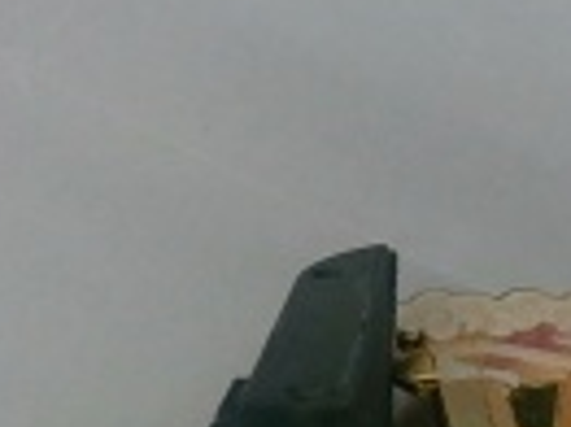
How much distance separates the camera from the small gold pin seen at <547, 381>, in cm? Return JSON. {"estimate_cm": 8}
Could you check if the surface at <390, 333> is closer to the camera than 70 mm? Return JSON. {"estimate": false}
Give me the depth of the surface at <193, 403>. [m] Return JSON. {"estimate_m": 0.12}
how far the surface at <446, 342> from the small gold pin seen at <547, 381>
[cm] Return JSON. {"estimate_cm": 1}
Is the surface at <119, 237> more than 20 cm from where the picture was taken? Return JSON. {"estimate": false}
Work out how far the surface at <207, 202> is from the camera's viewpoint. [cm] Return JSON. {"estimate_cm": 13}
